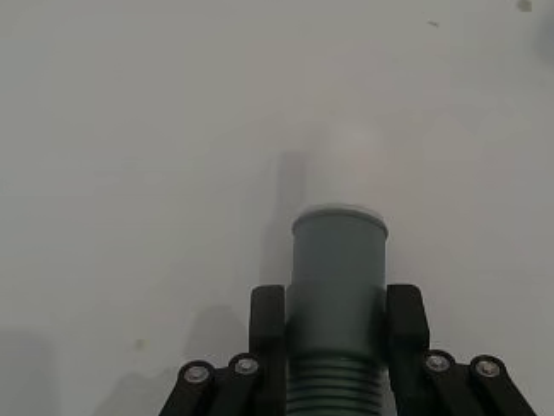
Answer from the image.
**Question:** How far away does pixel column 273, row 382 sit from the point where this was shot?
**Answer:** approx. 0.137 m

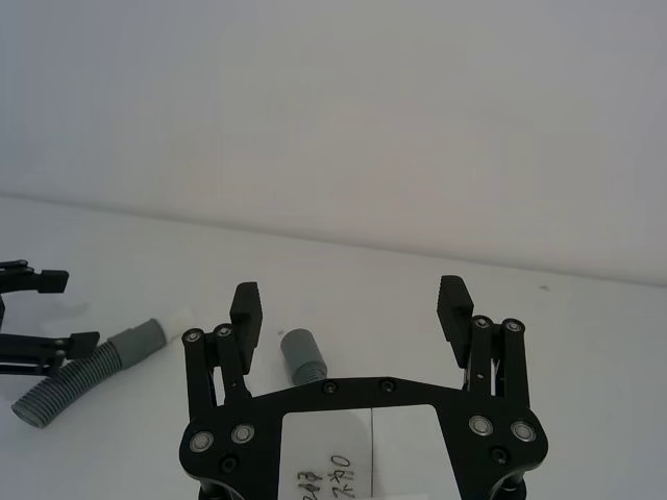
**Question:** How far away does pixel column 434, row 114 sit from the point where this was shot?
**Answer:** approx. 0.362 m

